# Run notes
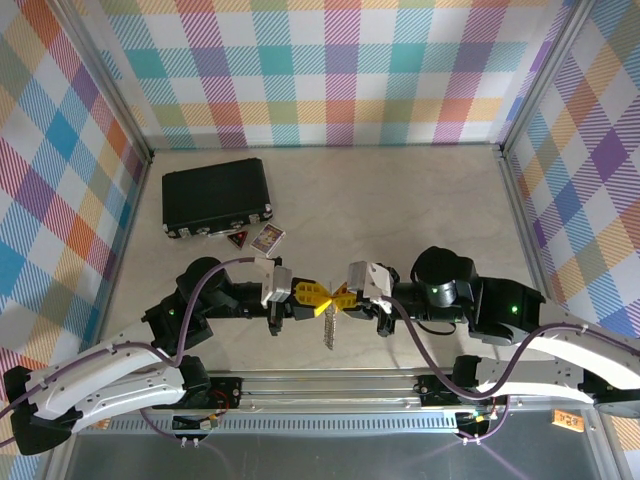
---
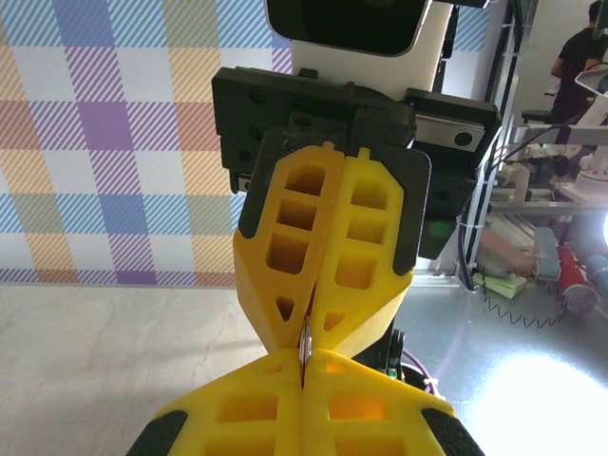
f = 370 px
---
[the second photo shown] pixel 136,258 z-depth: 0.80m
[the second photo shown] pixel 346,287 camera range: 0.11m
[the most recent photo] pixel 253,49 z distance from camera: 0.62m
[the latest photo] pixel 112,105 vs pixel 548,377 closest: Pixel 548,377
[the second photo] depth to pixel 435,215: 0.15m
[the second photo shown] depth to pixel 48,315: 0.65m
